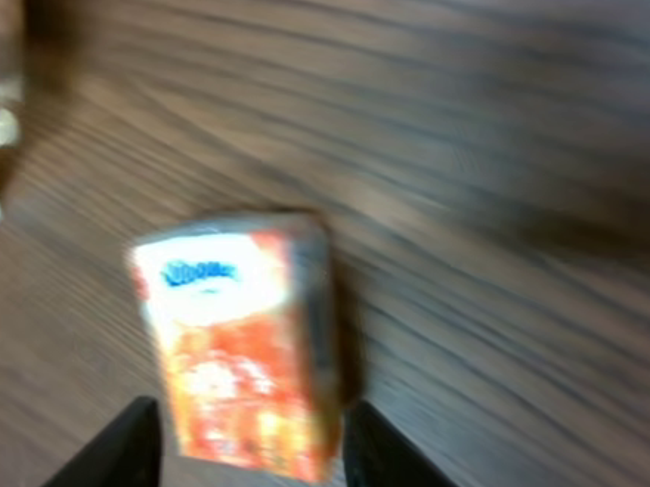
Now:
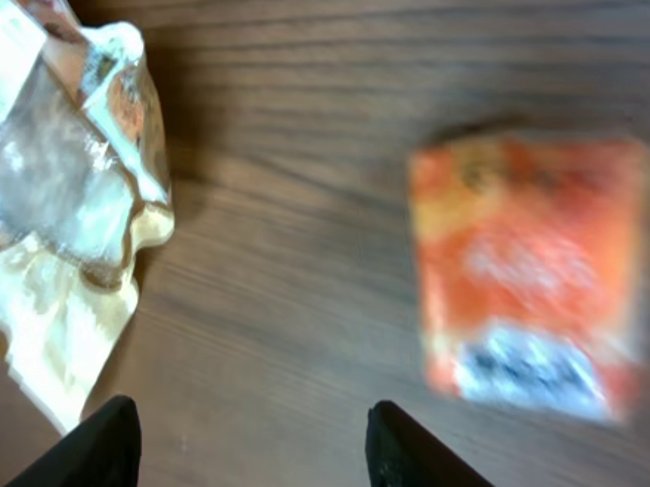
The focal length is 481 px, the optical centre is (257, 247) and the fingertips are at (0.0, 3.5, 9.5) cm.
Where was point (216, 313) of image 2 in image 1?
[66, 241]
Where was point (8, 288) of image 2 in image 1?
out of view
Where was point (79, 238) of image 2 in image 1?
out of view
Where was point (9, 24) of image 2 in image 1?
out of view
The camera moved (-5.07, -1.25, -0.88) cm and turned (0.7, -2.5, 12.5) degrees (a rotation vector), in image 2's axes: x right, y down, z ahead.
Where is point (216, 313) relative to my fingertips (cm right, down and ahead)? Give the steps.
Same point in image 1: (66, 241)
Lens distortion: small
Without the rotation = (66, 241) rotated by (-0.7, 2.5, -12.5) degrees = (93, 285)
Shift in x = 93 - 216 = -123 px
Pixels from centre = 93 - 257 = -164 px
Depth = (focal length * move right - pixels from centre * move ahead) / shift = (481 * (-5.07) - (-164) * (-0.88)) / (-123) = (-2438.67 - 144.32) / (-123) = -2582.99 / (-123) = 21.0 cm
Right of the camera = (x - centre x) * depth / focal length = (216 - 257) * 21.0 / 481 = -1.8 cm
Down from the camera = (y - centre y) * depth / focal length = (313 - 247) * 21.0 / 481 = 2.9 cm
Offset = (right, down, depth) - fingertips = (-1.8, 2.9, 21.0) - (0.0, 3.5, 9.5) = (-1.8, -0.6, 11.5) cm
Between the fingers? no
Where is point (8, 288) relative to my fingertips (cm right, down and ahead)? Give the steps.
Same point in image 1: out of view, so can't triangulate
Depth: about 22.6 cm
Right of the camera = (x - centre x) * depth / focal length = (8 - 257) * 22.6 / 481 = -11.7 cm
Down from the camera = (y - centre y) * depth / focal length = (288 - 247) * 22.6 / 481 = 1.9 cm
Offset = (right, down, depth) - fingertips = (-11.7, 1.9, 22.6) - (0.0, 3.5, 9.5) = (-11.7, -1.6, 13.1) cm
Between the fingers? no
